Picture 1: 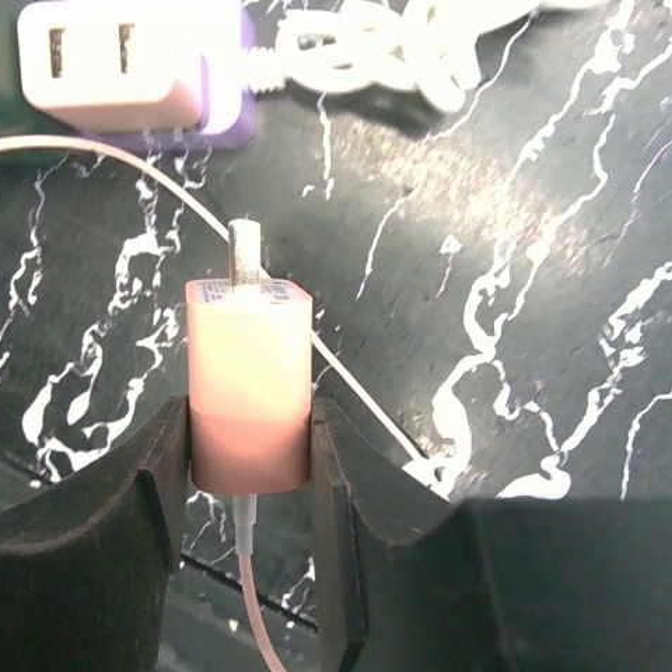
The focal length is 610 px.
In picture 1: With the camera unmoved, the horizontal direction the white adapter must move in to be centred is right.
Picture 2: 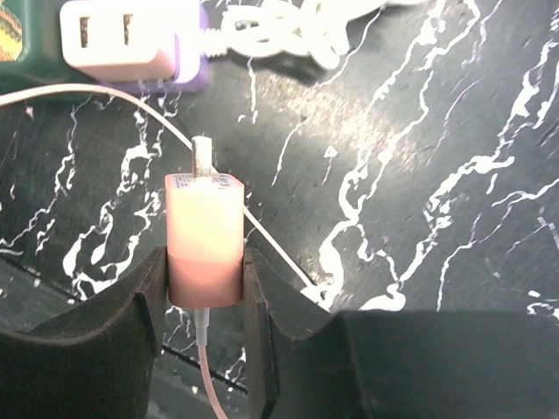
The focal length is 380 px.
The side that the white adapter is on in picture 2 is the left.
